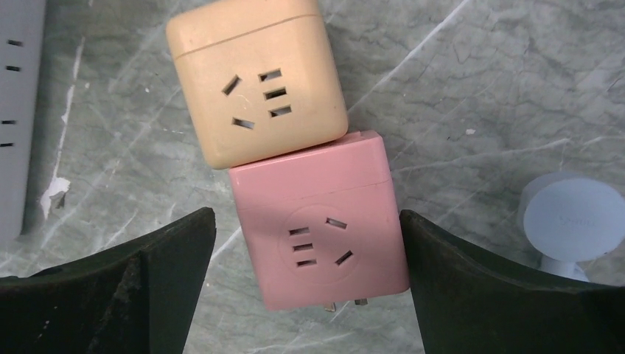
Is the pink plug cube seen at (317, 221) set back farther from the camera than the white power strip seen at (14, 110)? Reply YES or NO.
NO

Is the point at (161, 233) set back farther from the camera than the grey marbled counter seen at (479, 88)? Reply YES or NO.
NO

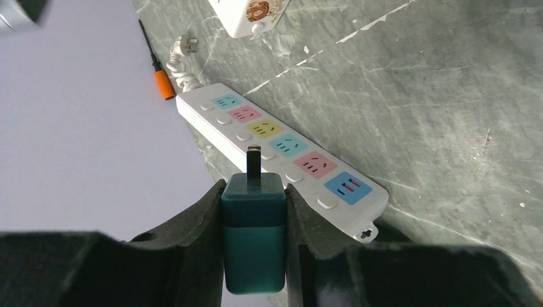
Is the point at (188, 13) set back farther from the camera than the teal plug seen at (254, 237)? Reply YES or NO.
YES

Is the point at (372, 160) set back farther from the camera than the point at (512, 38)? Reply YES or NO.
YES

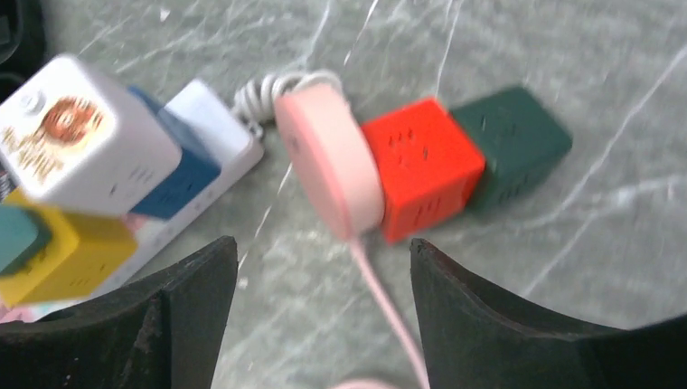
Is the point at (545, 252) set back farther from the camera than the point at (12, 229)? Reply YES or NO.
YES

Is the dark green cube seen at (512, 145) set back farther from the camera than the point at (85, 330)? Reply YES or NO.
YES

